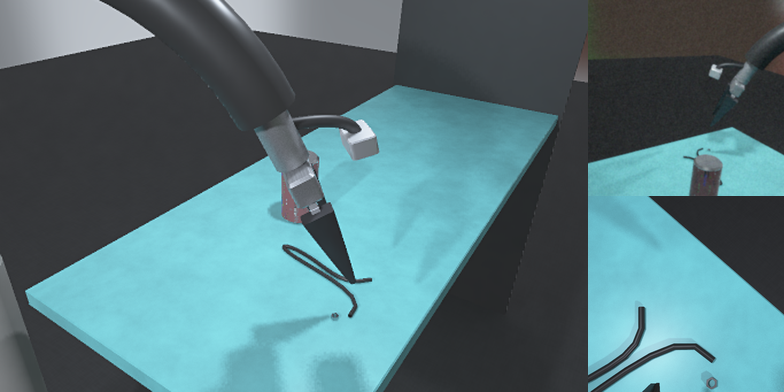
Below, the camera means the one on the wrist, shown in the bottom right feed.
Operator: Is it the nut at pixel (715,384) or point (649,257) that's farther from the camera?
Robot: Point (649,257) sits farther back.
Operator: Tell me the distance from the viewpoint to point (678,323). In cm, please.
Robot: 25.2cm, roughly.
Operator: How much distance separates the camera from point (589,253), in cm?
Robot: I'd estimate 28.0cm.
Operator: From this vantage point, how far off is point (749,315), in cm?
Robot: Looks like 24.8cm.
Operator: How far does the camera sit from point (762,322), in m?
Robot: It's 0.245m away.
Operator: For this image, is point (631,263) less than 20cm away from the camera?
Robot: nope
